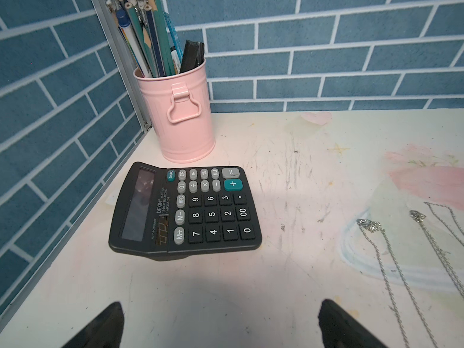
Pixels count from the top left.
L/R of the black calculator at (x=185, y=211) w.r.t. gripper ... left
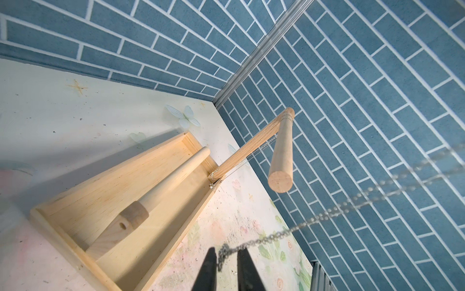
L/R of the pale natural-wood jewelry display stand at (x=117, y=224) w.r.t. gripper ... left
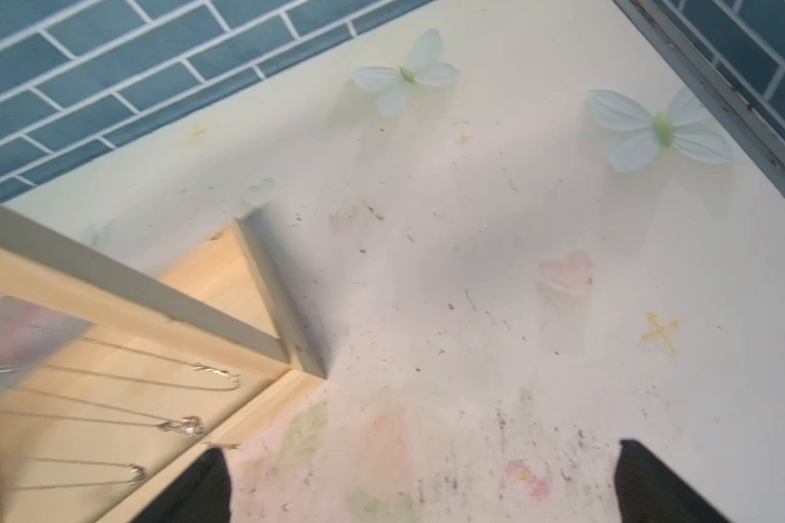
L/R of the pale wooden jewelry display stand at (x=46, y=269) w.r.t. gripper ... left
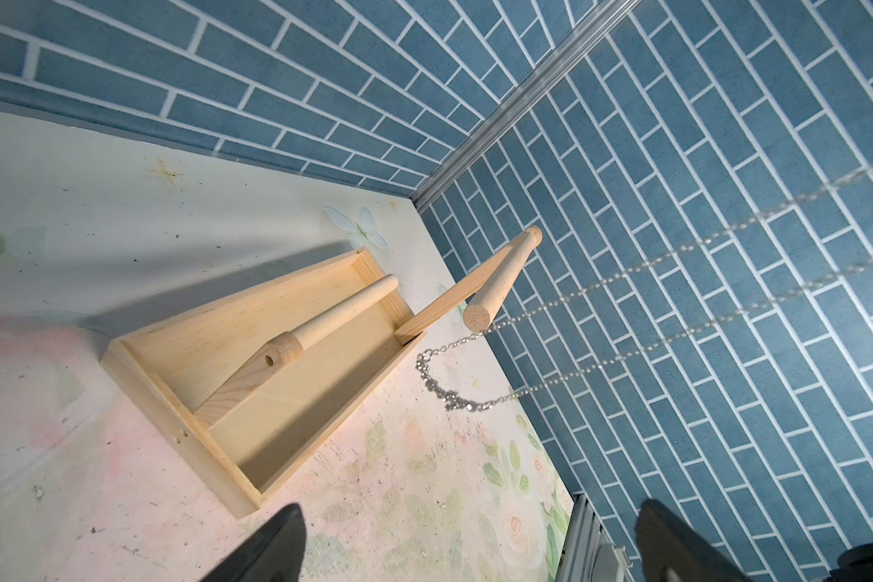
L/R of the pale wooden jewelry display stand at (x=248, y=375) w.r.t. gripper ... left
